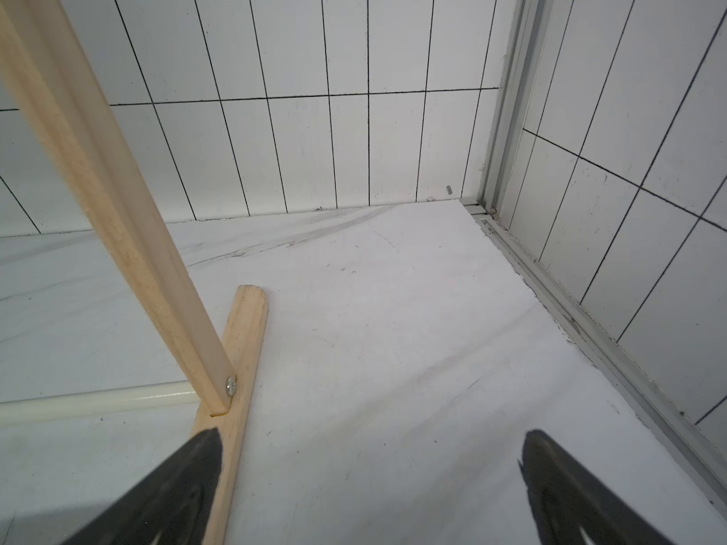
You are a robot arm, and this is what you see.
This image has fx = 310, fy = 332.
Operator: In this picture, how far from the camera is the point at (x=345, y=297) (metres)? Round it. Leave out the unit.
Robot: 0.30
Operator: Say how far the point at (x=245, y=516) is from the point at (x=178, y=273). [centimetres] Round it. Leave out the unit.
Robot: 13
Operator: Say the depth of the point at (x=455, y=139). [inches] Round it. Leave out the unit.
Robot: 17
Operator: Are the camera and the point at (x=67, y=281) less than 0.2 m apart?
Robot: No.
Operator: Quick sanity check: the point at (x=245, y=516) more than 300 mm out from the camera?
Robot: No.
